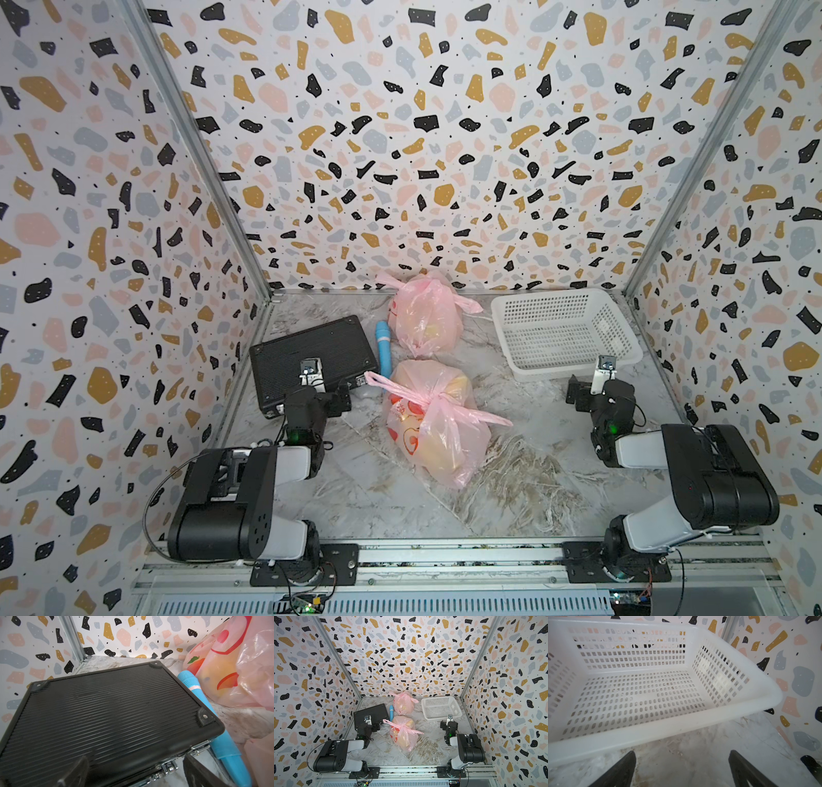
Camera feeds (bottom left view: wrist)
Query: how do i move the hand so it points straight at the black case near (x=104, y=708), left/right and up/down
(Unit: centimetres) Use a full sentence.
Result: To aim the arm at the black case near (x=104, y=708), jog it 5.0cm to the left and 1.5cm up.
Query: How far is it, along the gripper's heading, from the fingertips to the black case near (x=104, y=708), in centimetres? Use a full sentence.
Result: To be level with the black case near (x=104, y=708), the gripper must still advance 7.2cm.
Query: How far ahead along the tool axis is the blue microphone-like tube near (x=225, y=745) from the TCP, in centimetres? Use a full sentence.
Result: Along where the gripper points, the separation between its tips and the blue microphone-like tube near (x=225, y=745) is 4.4cm.
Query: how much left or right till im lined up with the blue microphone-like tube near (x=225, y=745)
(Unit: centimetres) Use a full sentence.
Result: The left-right offset of the blue microphone-like tube near (x=225, y=745) with respect to the end effector is 14.1cm to the right.
